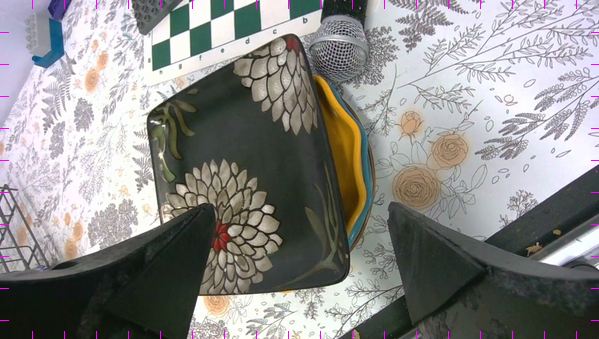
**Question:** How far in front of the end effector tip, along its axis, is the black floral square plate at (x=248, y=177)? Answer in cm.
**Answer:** 8.9 centimetres

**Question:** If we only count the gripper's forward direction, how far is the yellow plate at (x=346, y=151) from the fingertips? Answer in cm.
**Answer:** 8.0 centimetres

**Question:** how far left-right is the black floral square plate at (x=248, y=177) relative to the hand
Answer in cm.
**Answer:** Left: 4.7 centimetres

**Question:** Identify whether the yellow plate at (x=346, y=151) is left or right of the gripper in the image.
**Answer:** Right

